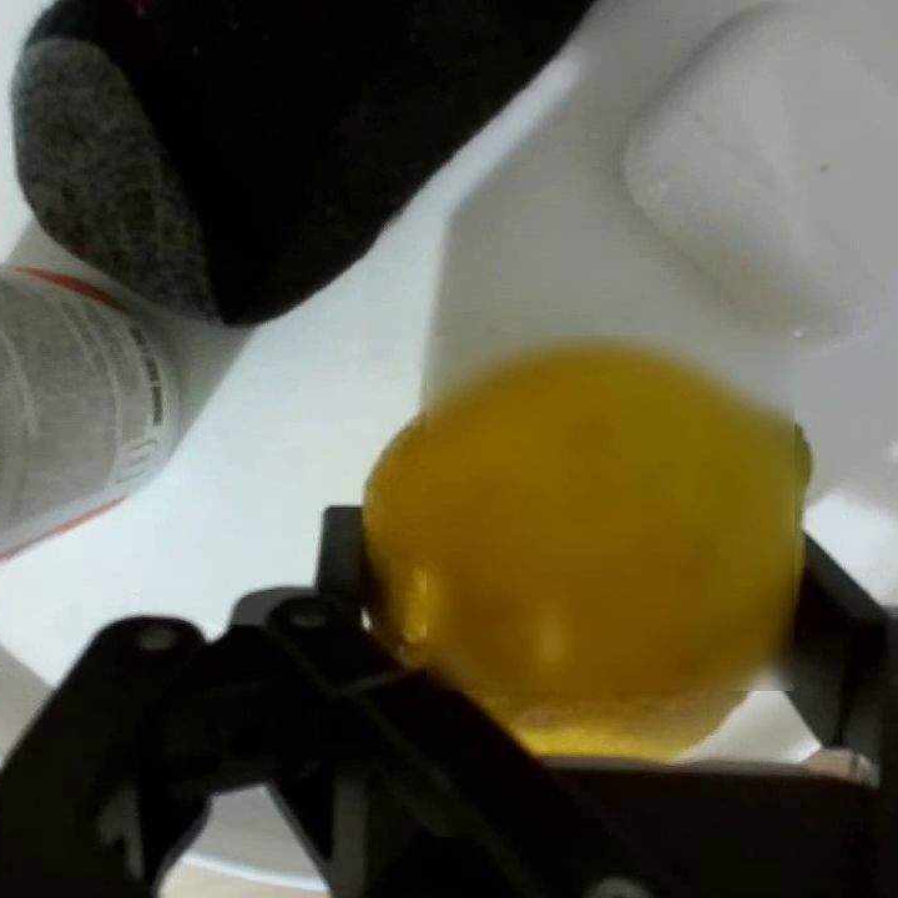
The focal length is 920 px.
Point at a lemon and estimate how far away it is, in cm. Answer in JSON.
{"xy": [589, 498], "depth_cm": 13.3}
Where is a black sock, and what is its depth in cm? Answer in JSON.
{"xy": [302, 136], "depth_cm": 16.8}
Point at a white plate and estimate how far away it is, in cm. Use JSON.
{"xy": [316, 412], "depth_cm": 19.5}
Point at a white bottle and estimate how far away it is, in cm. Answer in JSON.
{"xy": [29, 399], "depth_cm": 12.4}
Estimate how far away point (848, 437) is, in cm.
19.0
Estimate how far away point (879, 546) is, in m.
0.19
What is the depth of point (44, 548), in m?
0.20
